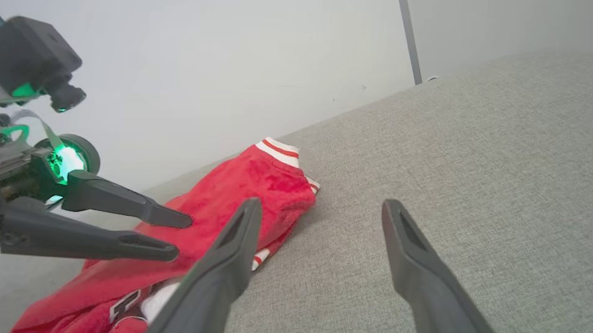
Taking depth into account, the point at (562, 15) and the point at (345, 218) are 0.723 meters apart.
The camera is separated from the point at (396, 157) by 0.279 meters.
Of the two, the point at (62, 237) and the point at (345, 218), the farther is the point at (345, 218).
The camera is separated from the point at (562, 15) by 0.584 meters.
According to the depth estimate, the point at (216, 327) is 0.075 meters from the camera.
